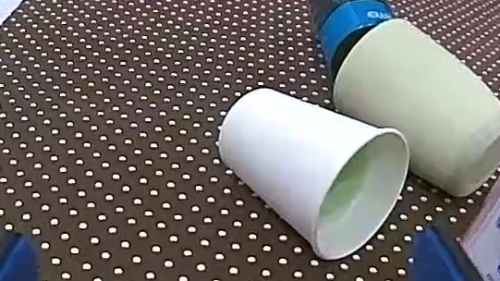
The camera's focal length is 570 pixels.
Set the gripper width for the white paper cup at (311, 172): how wide is it? Use cm. Leave out the unit. 6.2
How far is the white paper cup at (311, 172) from where the picture was taken? Use cm. Leave out the unit. 26.4
